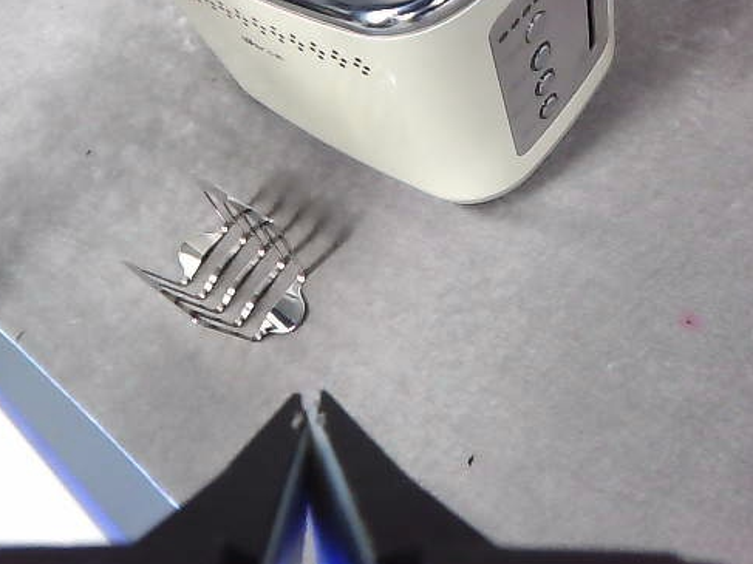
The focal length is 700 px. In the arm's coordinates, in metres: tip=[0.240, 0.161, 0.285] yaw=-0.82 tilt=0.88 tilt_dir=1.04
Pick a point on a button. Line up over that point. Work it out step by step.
Button: pixel (543, 53)
Where the gripper would land: (484, 561)
Offset right in the picture ≈ 0.061 m
Offset up in the picture ≈ 0.209 m
Picture right, in the arm's axes = (cos(yaw), sin(yaw)) = (cos(-0.82), sin(-0.82)) = (0.682, -0.731)
Picture up, in the arm's axes = (-sin(yaw), cos(yaw)) = (0.731, 0.682)
Move = offset right * picture right + offset up * picture up = 0.061 * (0.682, -0.731) + 0.209 * (0.731, 0.682) = (0.194, 0.098) m
Goal = tip + move = (0.240, 0.161) + (0.194, 0.098) = (0.434, 0.259) m
Length of the move = sqrt(0.194^2 + 0.098^2) = 0.217 m
Already lined up (within 0.02 m)? 0.217 >= 0.02, so no
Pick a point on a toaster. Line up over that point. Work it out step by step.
Toaster: pixel (438, 47)
Where the gripper would land: (484, 561)
Offset right in the picture ≈ 0.018 m (as if seen from straight overhead; perspective puts the point's pixel left of the landing spot)
Offset up in the picture ≈ 0.182 m
Picture right, in the arm's axes = (cos(yaw), sin(yaw)) = (cos(-0.82), sin(-0.82)) = (0.682, -0.731)
Picture up, in the arm's axes = (-sin(yaw), cos(yaw)) = (0.731, 0.682)
Move = offset right * picture right + offset up * picture up = 0.018 * (0.682, -0.731) + 0.182 * (0.731, 0.682) = (0.145, 0.111) m
Goal = tip + move = (0.240, 0.161) + (0.145, 0.111) = (0.385, 0.272) m
Length of the move = sqrt(0.145^2 + 0.111^2) = 0.183 m
Already lined up (within 0.02 m)? 0.183 >= 0.02, so no
